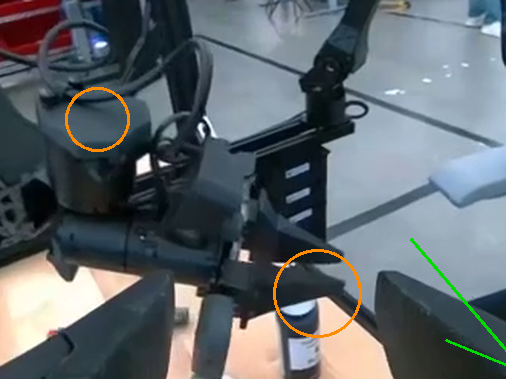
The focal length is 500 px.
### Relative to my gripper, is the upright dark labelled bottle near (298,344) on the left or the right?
right

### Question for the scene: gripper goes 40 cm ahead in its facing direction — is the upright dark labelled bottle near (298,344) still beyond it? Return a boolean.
false

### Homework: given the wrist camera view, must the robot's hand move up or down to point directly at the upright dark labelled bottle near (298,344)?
down

